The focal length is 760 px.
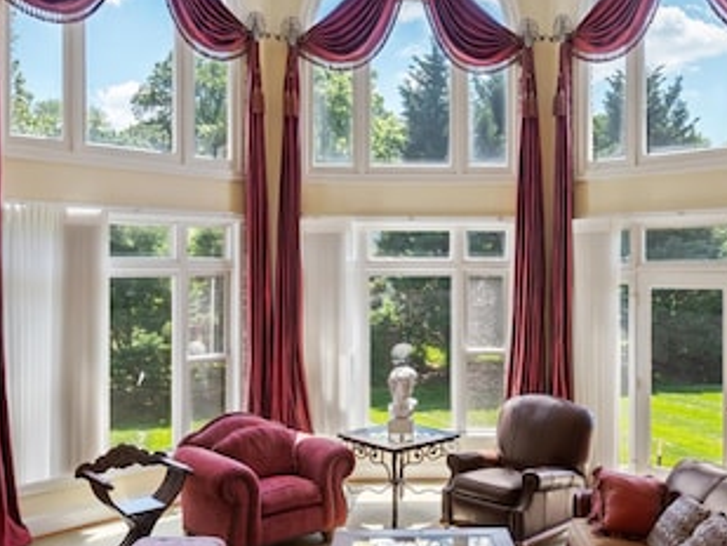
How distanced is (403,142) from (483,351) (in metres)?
2.04

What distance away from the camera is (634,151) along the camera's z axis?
6228 millimetres

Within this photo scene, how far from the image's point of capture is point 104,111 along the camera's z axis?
612 centimetres

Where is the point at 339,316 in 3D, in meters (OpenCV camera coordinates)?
(-0.19, 0.38, 6.67)

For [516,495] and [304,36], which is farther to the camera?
[304,36]

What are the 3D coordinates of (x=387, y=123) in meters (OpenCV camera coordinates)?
(0.23, -1.36, 6.90)

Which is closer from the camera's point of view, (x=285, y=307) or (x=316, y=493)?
(x=316, y=493)

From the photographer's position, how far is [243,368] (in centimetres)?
659

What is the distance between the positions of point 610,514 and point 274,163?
4.03 metres

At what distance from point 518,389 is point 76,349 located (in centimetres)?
354

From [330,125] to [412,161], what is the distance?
81cm

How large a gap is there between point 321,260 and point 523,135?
2.07 metres

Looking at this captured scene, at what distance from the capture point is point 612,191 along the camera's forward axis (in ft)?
20.8

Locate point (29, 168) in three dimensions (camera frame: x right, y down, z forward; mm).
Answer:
(-2397, -760, 5683)

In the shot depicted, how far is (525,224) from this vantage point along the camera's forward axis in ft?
21.0

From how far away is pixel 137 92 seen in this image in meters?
6.29

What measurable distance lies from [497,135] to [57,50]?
3.66 metres

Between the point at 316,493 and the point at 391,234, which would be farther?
the point at 391,234

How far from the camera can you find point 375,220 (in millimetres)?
6806

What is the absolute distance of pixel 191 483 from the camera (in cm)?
523

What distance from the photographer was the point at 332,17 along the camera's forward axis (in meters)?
6.56
